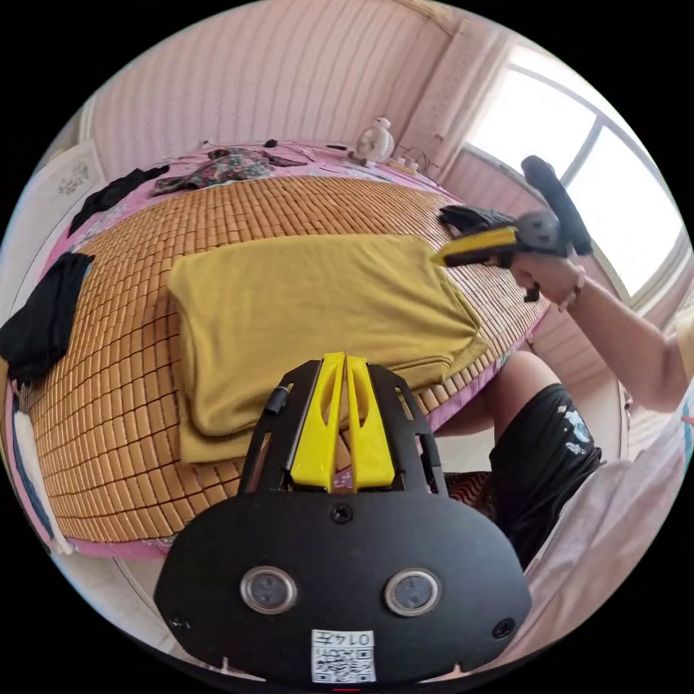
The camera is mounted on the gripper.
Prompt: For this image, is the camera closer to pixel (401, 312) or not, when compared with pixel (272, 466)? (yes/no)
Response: no

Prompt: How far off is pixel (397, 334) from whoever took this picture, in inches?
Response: 11.8 in

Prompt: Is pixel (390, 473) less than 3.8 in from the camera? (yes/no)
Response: yes

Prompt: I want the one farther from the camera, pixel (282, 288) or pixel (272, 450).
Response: pixel (282, 288)

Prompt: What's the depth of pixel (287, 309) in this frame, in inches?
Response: 10.4 in

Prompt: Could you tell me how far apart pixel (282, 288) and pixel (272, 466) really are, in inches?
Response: 10.0 in

